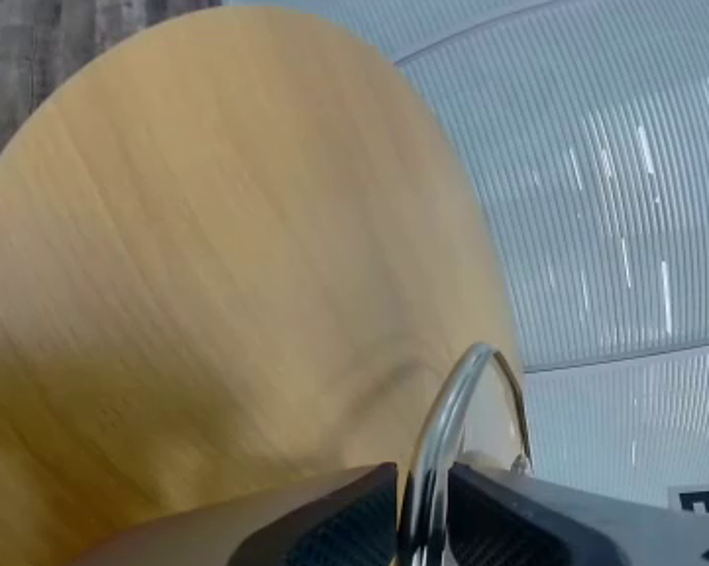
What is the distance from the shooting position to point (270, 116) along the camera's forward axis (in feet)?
0.545

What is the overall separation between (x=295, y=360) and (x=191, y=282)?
0.058m

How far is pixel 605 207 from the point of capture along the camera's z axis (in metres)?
0.624

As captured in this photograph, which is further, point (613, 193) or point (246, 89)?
point (613, 193)

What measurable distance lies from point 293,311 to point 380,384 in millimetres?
81

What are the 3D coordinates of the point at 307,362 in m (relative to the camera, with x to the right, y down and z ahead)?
(-0.024, 0.039, 0.144)

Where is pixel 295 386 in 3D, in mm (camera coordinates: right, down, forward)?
(-28, 47, 134)

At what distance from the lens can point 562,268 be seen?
72.3 centimetres

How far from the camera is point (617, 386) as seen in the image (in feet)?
2.237

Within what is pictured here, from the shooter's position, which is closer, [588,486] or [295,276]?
[295,276]

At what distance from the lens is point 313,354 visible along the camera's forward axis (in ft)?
0.488

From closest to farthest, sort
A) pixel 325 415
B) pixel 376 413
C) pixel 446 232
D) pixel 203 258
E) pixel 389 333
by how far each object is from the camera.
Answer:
pixel 203 258 < pixel 325 415 < pixel 376 413 < pixel 389 333 < pixel 446 232

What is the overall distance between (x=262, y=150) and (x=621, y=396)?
44.71 inches

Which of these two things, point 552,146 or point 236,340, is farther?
point 552,146

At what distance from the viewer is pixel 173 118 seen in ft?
0.379

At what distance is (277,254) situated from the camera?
14.8 cm

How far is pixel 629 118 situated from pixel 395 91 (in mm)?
687

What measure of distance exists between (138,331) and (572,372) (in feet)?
3.446

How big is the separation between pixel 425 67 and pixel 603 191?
2.046 ft

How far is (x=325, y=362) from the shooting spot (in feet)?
0.504

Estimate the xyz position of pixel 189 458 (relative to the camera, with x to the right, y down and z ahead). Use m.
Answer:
(-0.059, 0.057, 0.087)

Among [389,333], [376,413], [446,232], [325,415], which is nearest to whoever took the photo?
[325,415]

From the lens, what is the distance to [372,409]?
0.568 feet
